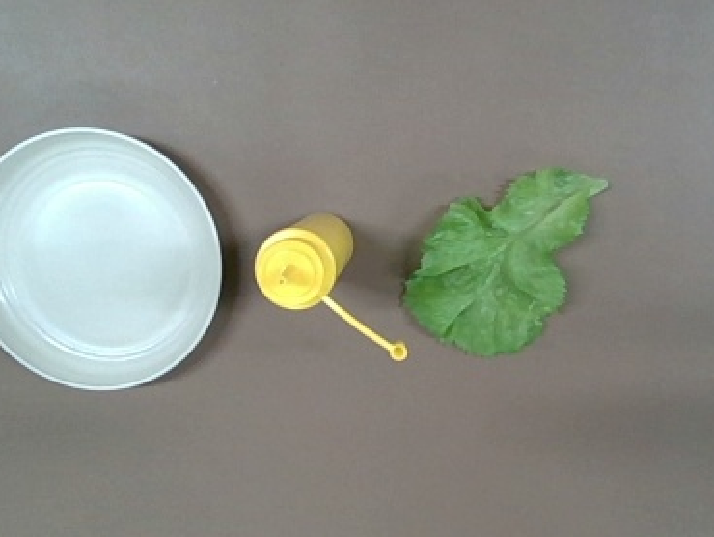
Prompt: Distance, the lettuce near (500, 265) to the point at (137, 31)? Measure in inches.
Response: 12.6

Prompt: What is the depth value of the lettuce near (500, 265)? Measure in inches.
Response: 22.1

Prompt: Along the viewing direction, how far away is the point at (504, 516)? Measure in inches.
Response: 23.7

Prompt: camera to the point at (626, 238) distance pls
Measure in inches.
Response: 22.0

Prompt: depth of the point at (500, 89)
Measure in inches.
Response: 21.6

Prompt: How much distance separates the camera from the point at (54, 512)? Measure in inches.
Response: 24.9

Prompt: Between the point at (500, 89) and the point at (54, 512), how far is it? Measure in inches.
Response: 19.7

